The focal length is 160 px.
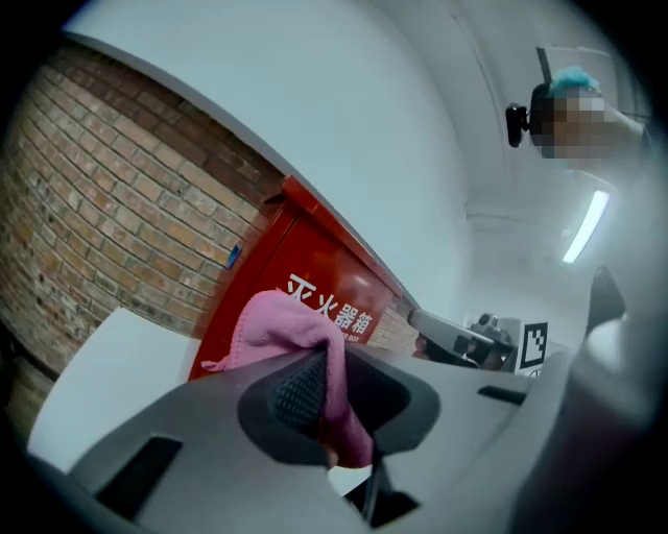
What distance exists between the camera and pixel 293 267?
20.2cm

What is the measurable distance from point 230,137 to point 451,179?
1610 millimetres

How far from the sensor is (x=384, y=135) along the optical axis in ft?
1.845

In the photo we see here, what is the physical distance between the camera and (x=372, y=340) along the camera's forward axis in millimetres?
1152

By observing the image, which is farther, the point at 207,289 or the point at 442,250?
the point at 442,250

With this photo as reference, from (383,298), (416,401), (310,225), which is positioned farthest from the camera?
(383,298)

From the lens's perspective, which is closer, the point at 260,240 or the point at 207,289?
the point at 260,240

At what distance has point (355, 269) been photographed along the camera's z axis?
264 mm

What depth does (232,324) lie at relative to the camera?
169mm

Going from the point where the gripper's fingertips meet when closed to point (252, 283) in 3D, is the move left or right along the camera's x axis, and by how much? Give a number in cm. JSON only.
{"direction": "left", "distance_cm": 10.4}

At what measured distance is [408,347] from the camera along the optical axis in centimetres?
175.1

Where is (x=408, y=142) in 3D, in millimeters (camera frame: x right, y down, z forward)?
(411, -680, 663)

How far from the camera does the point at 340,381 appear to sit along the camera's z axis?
0.097 meters

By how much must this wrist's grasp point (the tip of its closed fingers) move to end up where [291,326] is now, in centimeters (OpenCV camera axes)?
(-3.7, -1.2, -0.5)

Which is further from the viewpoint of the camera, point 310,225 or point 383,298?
point 383,298

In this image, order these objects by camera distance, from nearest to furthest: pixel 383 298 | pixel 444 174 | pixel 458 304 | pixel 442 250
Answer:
1. pixel 383 298
2. pixel 444 174
3. pixel 442 250
4. pixel 458 304

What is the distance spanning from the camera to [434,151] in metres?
0.841

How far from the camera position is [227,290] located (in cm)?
16.0

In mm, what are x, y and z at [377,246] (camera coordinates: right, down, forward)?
(203, -96, 689)

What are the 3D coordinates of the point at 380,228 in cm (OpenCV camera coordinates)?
(21.4, -17.4, 67.1)

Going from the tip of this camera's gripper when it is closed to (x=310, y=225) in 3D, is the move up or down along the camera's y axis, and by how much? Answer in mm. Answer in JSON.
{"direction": "up", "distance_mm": 109}

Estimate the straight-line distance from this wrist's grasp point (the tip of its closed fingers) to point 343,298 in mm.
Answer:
158

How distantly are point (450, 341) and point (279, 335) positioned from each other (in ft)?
0.589

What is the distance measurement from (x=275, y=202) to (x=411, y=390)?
241 mm

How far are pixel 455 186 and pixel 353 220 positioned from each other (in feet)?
4.544

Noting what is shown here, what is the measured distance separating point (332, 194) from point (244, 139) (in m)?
0.334

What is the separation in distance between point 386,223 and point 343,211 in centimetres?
25.8
